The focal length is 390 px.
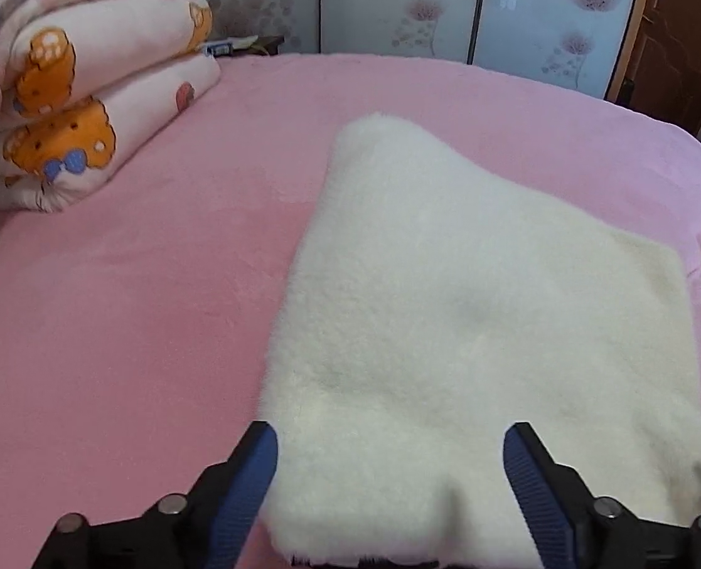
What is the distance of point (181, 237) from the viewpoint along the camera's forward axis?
505mm

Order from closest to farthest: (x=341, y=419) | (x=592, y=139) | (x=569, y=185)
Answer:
(x=341, y=419) → (x=569, y=185) → (x=592, y=139)

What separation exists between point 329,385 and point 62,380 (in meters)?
0.38

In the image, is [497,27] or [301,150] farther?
[497,27]

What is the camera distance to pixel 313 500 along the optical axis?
0.14m

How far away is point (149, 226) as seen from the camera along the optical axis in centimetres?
52.9

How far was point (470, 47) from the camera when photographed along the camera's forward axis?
1.50 metres

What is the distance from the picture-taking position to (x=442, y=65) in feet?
3.43

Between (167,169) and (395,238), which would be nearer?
(395,238)

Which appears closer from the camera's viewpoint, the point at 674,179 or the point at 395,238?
the point at 395,238

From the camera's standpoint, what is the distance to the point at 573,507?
0.208 ft

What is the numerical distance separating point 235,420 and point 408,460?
22.2 cm

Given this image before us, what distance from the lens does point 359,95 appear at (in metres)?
0.84

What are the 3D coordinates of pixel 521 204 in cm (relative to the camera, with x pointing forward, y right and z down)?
(29.6, 14.0, -7.0)

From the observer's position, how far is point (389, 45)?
1.57 metres

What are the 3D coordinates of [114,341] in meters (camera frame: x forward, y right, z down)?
(0.386, -0.276, 0.057)

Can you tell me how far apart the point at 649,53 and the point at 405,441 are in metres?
2.85

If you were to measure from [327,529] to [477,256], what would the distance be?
17.6 cm

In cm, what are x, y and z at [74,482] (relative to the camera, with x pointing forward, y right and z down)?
(27.1, -27.9, 18.0)

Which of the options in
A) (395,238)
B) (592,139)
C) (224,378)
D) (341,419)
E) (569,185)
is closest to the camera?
(341,419)

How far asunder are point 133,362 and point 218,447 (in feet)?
0.48

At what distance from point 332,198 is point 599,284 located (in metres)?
0.20

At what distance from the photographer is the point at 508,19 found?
1349mm
